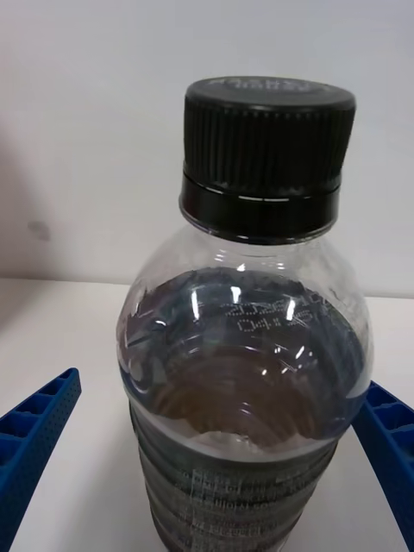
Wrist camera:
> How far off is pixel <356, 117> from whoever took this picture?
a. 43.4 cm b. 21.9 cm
b
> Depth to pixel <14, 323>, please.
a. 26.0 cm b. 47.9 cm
a
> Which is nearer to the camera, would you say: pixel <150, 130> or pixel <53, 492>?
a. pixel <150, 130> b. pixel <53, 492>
b
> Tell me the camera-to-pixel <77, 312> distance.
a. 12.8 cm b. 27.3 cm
b
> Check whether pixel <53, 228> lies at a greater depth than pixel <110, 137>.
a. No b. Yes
b
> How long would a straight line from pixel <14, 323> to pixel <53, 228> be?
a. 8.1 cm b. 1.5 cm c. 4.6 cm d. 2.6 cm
a
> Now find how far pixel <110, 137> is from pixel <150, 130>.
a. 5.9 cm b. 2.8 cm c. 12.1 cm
b
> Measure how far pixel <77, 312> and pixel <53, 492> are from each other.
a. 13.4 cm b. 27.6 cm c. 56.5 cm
a
